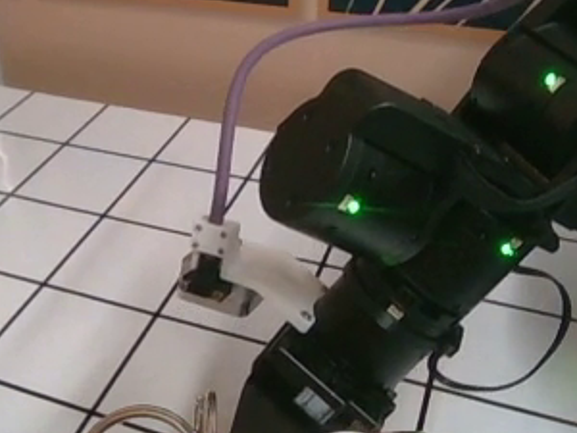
- Along the viewing direction, how far away is point column 374, row 278? Use centimeters.
- Approx. 35.6 centimeters.
- Quick check: how far is point column 250, row 266 from point column 374, row 278? Use centimeters.
- Approx. 6.7 centimeters.
- camera to point column 250, row 266 distance pls
Use centimeters.
- Approx. 38.9 centimeters.
